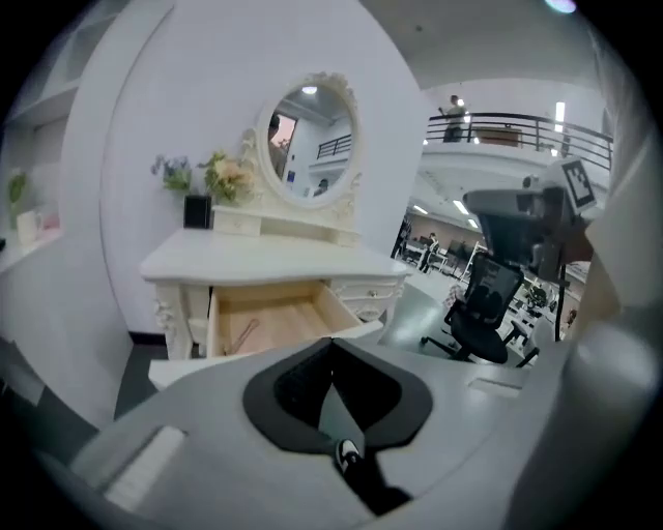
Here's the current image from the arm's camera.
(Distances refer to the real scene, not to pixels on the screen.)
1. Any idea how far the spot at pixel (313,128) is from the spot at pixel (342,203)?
0.438 metres
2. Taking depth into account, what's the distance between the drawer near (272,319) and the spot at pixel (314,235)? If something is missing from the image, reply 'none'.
0.512 metres
